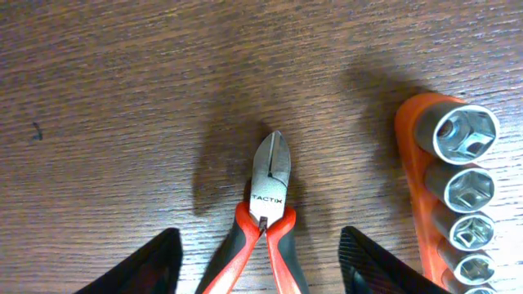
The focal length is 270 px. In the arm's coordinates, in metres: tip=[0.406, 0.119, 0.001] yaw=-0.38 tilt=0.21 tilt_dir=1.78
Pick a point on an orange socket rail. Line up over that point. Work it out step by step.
Orange socket rail: pixel (413, 180)
Spot straight below the gripper: (259, 241)
Offset right in the picture: about 0.050 m
Offset up in the picture: about 0.025 m
Picture right, in the arm's axes = (cos(yaw), sin(yaw)) = (cos(-0.38), sin(-0.38)) = (0.929, -0.371)
Picture up, in the arm's axes = (-sin(yaw), cos(yaw)) = (0.371, 0.929)
Move = offset right * picture right + offset up * picture up = 0.050 * (0.929, -0.371) + 0.025 * (0.371, 0.929) = (0.056, 0.005) m
Goal = tip + move = (0.406, 0.119) + (0.056, 0.005) = (0.462, 0.124) m
Length of the move = sqrt(0.056^2 + 0.005^2) = 0.056 m
Lined up already (within 0.02 m)? 0.056 >= 0.02, so no
